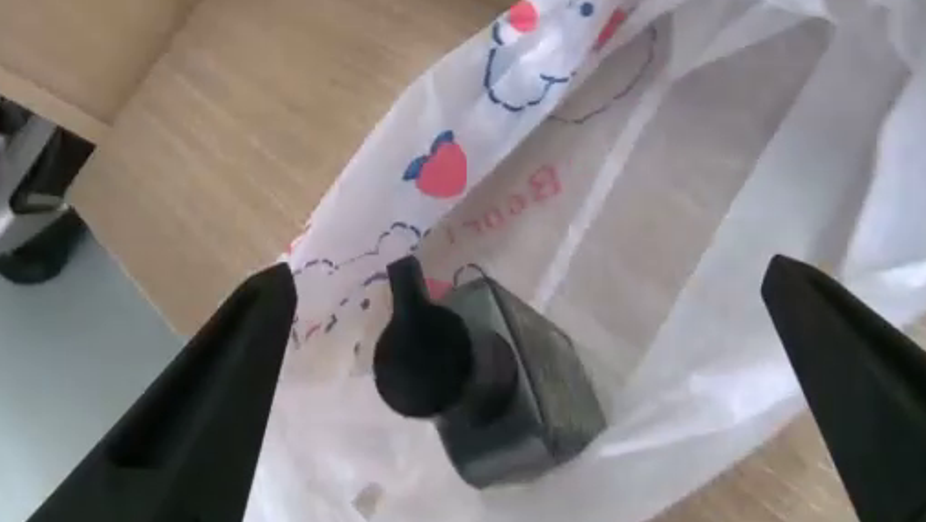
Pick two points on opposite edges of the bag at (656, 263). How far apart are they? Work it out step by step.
Physical size ≈ 20.7 cm
Edges: (482, 31), (779, 427)
Size in pixels = √((779 - 482)² + (427 - 31)²) = 495 px
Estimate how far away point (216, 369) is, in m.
0.09
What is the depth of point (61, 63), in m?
0.44
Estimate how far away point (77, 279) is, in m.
1.62
